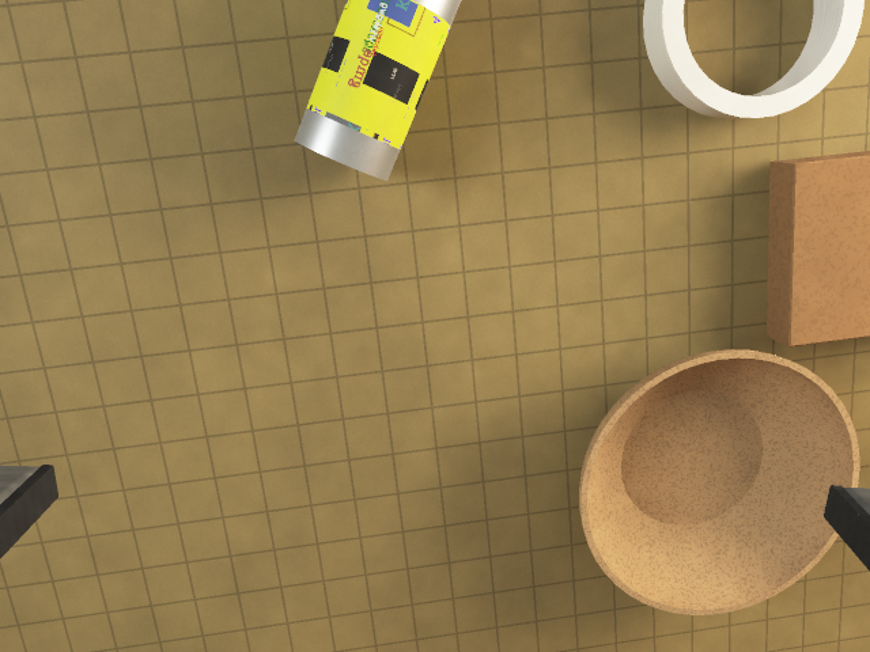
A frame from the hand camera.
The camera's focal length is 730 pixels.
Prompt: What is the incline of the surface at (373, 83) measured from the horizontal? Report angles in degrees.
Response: 2

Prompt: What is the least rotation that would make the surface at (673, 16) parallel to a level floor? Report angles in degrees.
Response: 0

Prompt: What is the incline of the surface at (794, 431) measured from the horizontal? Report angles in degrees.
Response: 39

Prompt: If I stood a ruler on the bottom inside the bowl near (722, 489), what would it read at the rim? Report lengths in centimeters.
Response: 4

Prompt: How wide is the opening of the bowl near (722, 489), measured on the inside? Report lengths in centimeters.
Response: 14

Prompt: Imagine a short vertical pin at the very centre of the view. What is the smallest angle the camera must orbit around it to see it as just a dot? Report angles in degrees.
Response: 16

